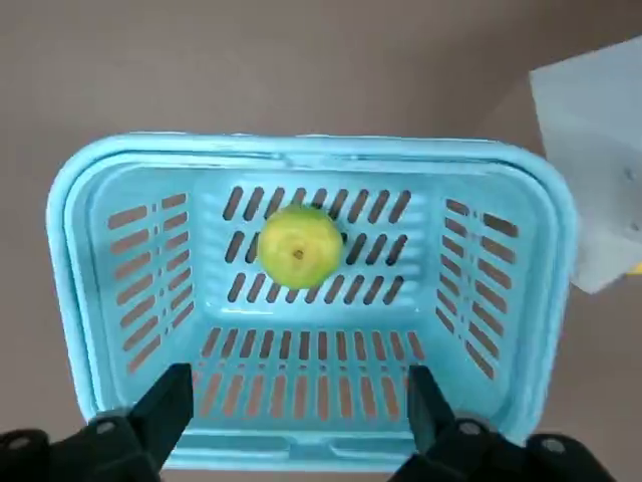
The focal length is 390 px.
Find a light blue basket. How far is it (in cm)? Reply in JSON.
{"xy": [457, 228], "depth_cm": 36.4}
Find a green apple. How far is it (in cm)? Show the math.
Pixel: (299, 238)
Edge pixels: (278, 211), (321, 282)
Span in the image = sqrt((321 - 278)**2 + (282 - 211)**2) = 83 px
Actual span ~ 7.8 cm
Distance = focal length * actual span / span in the image = 390 * 7.8 / 83 = 36.7 cm
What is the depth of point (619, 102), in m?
0.284
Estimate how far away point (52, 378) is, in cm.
46.5
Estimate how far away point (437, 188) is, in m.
0.397
